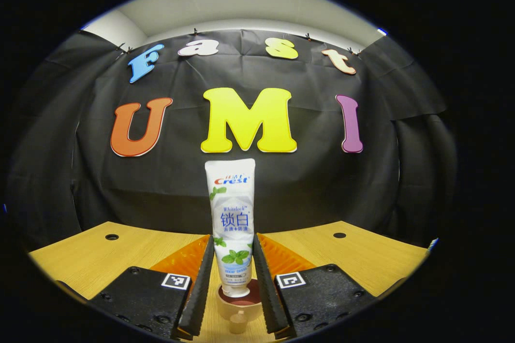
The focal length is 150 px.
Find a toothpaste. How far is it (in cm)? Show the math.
Pixel: (231, 222)
Opposite edges: (212, 228), (254, 228)
Size in pixels = 254 - 212 = 42 px
Physical size ≈ 3.5 cm
Distance from the camera = focal length × physical size / size in pixels = 150 × 3.5 / 42 = 12.5 cm
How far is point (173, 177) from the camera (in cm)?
54.7
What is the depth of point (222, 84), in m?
0.545
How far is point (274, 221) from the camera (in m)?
0.576
